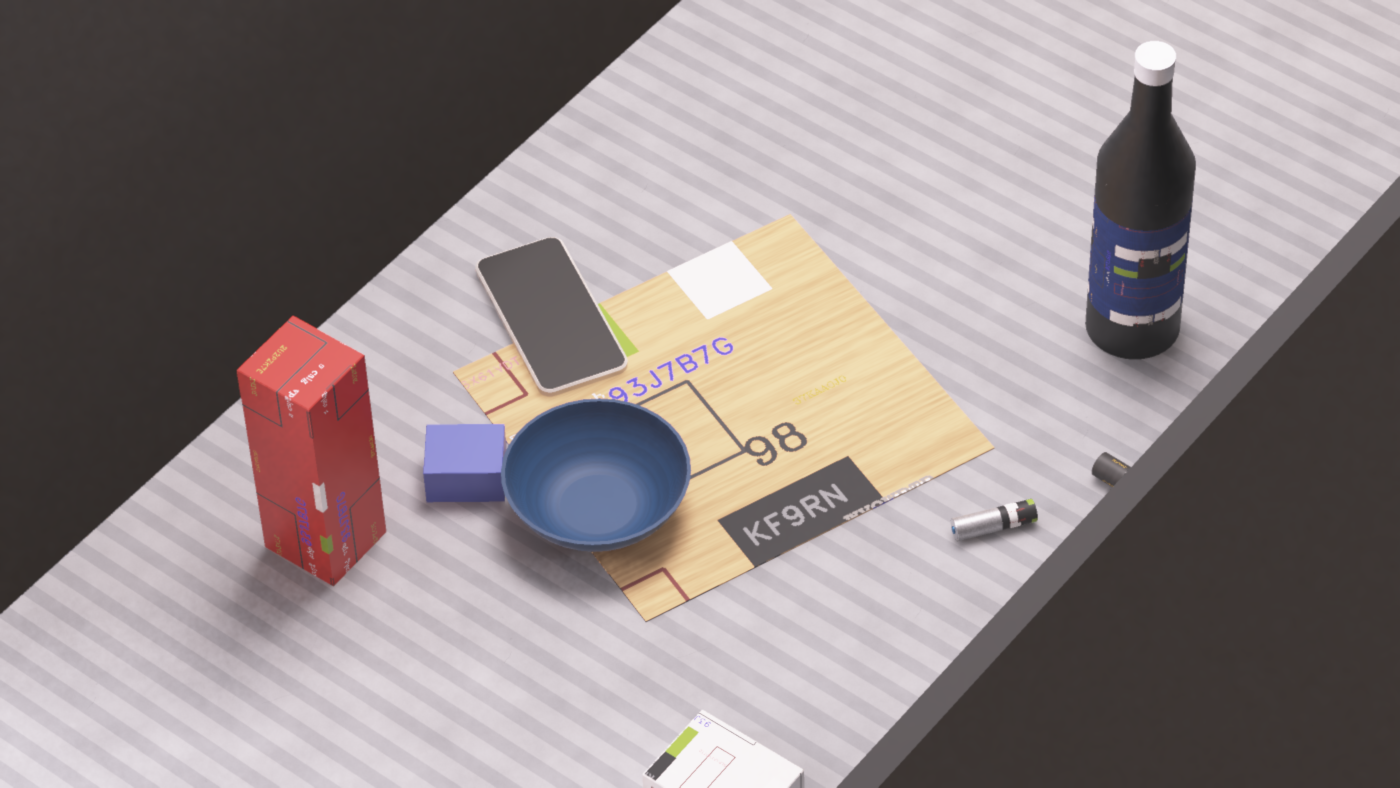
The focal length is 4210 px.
Which one's further back, the spot at (1082, 754) or the block located at (464, 462)?

the block located at (464, 462)

What's the as-the-crow-flies distance from the block located at (464, 462) to the spot at (1390, 72)? No need to be exact.

0.9 metres

I'm wondering how far the battery located at (994, 519) is from the bowl located at (596, 474). No need to be exact.

0.3 metres

Camera-to-bowl located at (596, 474) range? No need to be exact.

3.3 metres

please estimate depth for the box located at (313, 450)
No need to be exact.

3.1 metres

Estimate the camera's range to the battery located at (994, 519). No need to be exact.

3.2 metres

Find the distance between the spot at (1163, 54) and the box located at (313, 450). No need to be exact.

0.7 metres

What's the range from the camera to the spot at (1173, 271)? No need to be exact.

3.3 metres

